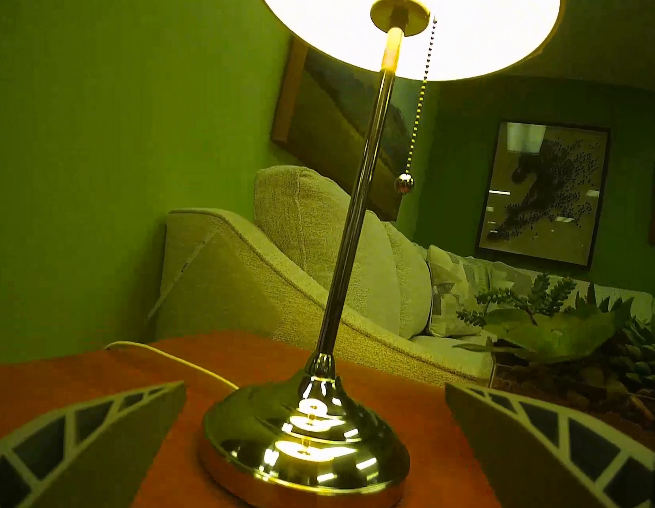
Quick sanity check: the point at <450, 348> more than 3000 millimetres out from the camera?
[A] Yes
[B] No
B
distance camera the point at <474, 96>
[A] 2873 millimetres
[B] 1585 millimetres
A
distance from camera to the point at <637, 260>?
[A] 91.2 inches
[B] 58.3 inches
A
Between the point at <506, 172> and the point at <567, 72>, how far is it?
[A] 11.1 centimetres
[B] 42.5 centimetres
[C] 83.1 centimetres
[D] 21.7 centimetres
C
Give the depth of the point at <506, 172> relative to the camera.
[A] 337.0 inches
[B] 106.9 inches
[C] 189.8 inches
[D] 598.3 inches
B
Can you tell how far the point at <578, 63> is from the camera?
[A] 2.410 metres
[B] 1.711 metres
A
